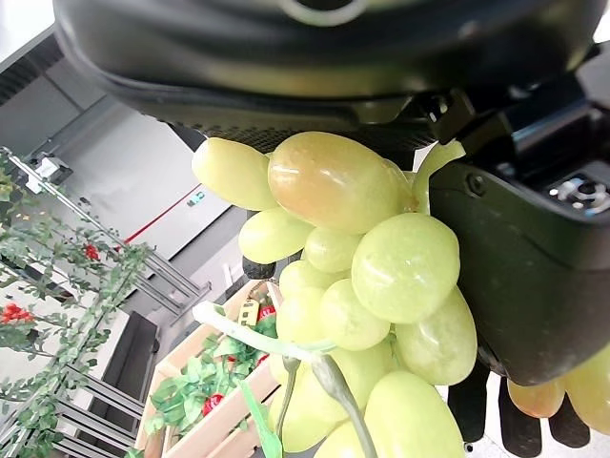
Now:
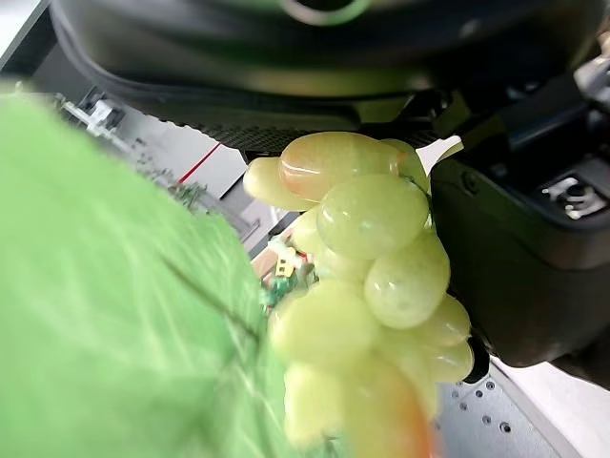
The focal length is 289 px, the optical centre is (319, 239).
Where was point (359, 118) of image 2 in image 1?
on the gripper
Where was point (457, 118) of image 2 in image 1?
on the gripper
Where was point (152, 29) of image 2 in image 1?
on the gripper
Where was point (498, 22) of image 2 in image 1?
on the gripper
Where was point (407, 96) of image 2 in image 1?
on the gripper
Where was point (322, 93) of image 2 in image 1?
on the gripper
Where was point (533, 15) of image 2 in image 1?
on the gripper
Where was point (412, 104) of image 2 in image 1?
on the gripper
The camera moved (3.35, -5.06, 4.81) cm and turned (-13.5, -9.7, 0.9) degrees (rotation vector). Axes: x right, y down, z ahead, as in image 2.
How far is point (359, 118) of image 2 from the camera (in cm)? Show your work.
Match in image 1: it moves with the camera, so can't triangulate
Estimated depth: about 6.9 cm
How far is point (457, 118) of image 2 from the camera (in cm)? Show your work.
Match in image 1: it moves with the camera, so can't triangulate
Estimated depth: about 8.1 cm
